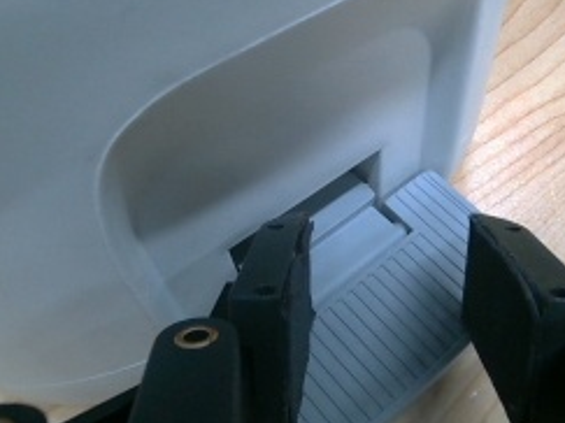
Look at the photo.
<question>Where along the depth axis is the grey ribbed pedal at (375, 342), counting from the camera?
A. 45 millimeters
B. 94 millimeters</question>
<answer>B</answer>
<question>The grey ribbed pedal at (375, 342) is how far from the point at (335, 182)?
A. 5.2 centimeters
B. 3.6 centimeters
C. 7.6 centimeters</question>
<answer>B</answer>
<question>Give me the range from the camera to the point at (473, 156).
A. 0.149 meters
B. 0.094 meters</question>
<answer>A</answer>
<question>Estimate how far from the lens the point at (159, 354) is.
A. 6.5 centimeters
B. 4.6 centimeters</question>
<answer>A</answer>
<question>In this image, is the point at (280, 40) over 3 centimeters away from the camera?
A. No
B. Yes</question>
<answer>B</answer>
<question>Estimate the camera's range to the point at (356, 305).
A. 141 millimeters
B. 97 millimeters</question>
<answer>B</answer>
